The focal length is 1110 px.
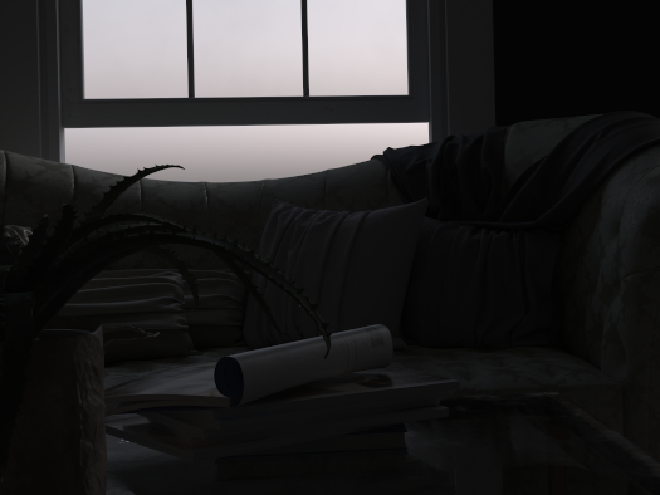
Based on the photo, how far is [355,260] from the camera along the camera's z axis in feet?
10.5

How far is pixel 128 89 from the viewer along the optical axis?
13.8 feet

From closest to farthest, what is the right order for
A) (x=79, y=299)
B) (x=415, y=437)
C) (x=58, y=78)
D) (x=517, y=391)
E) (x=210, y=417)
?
(x=210, y=417)
(x=415, y=437)
(x=517, y=391)
(x=79, y=299)
(x=58, y=78)

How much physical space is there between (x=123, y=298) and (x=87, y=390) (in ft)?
7.25

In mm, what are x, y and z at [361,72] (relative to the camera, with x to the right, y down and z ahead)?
(120, -670, 4239)

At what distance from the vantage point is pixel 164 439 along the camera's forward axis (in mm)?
1312

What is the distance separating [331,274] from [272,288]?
20cm

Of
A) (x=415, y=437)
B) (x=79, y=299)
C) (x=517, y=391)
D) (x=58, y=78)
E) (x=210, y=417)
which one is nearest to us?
(x=210, y=417)

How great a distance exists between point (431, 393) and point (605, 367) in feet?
5.04

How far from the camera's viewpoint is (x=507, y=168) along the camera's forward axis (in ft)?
11.4

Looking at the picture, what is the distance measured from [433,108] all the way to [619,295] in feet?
5.05

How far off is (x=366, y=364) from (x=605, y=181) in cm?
183

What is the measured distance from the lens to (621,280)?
275 cm

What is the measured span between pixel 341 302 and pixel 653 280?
92 cm

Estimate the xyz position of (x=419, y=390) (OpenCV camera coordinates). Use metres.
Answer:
(0.11, 0.17, 1.36)

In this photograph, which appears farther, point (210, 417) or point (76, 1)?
point (76, 1)

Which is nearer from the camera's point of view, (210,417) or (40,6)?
(210,417)

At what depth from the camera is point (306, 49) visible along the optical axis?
422 centimetres

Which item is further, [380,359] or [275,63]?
[275,63]

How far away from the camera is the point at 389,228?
10.6 feet

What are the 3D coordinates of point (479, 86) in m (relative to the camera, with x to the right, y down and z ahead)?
(0.56, -0.61, 4.15)

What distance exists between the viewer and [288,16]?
422cm

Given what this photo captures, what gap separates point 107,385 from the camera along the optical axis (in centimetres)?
278
